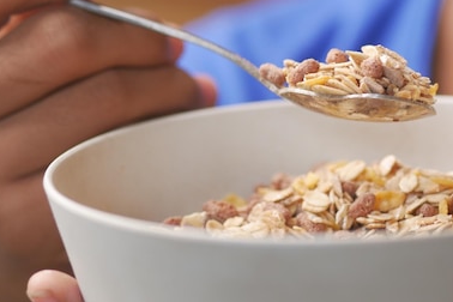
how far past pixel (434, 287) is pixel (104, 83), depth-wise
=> 11.8 centimetres
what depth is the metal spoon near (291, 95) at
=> 37.4 centimetres
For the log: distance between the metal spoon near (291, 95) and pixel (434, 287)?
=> 10.6 centimetres
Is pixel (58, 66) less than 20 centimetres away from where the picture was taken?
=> no
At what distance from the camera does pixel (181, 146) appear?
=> 40.1 centimetres
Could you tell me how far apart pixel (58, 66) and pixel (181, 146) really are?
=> 4.3 centimetres
